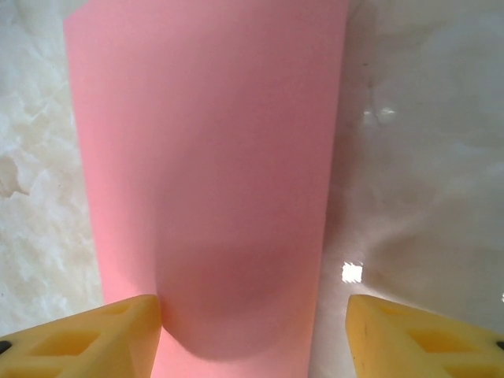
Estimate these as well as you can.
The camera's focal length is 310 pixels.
Is the pink paper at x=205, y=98 on the left or right of the gripper as seen in the photo?
=> Left
How far must the jaws travel forward to reach the level of the pink paper?
=> 0.6 in
Up or down in the image to point at the pink paper?
=> Up
